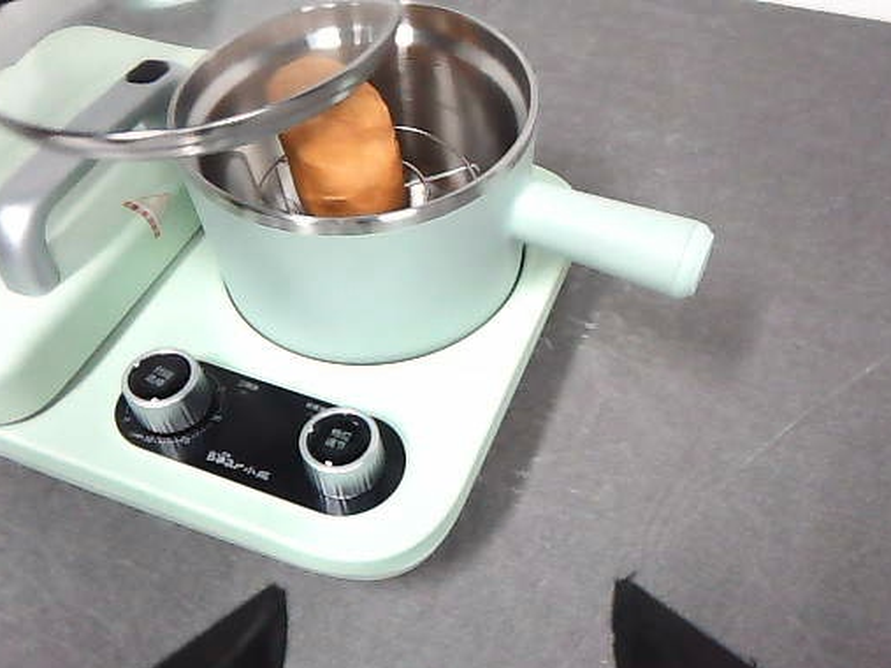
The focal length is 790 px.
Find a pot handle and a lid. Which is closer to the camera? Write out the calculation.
Pot handle: at (654, 250), depth: about 31.6 cm
Lid: at (273, 34), depth: about 37.0 cm
Comparison: 31.6 < 37.0
Closer to the camera: pot handle
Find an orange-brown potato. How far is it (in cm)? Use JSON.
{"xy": [343, 153], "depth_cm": 33.2}
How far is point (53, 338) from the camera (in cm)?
34.7
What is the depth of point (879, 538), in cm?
36.8
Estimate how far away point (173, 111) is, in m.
0.333
